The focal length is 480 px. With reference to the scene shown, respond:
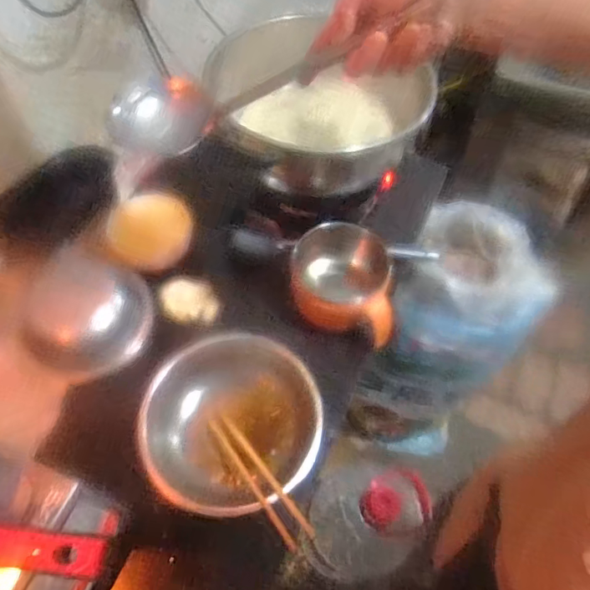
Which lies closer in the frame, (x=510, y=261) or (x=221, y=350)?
(x=221, y=350)

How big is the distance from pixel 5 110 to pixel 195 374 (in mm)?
485

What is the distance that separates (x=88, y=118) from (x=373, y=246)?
1.843 ft

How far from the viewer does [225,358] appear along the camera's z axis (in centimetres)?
64.8

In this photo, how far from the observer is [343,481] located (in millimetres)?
1214

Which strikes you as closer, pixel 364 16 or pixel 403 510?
pixel 364 16

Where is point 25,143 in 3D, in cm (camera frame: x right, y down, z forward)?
(-42.3, -23.8, 75.4)

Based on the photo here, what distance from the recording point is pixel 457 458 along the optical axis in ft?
4.394

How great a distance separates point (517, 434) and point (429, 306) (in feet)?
2.341

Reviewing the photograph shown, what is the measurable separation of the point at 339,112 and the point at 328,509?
96.1 centimetres

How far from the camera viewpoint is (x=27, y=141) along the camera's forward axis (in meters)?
0.758

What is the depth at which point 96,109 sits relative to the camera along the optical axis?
0.864 metres

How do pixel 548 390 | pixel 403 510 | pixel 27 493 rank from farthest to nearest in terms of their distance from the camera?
pixel 548 390
pixel 403 510
pixel 27 493

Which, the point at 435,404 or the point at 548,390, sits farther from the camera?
the point at 548,390

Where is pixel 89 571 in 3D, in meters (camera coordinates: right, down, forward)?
(-0.151, 0.203, 0.353)

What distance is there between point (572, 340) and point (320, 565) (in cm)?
108.2

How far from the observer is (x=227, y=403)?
2.098 ft

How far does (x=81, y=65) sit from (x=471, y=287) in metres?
0.757

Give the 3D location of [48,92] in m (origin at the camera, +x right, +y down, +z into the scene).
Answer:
(-0.391, -0.320, 0.760)

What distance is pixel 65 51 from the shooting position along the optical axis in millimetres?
755

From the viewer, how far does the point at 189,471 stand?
585 millimetres

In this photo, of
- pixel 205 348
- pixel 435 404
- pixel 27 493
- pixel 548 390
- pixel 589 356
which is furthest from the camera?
pixel 589 356

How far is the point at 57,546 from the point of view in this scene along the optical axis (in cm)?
36.2
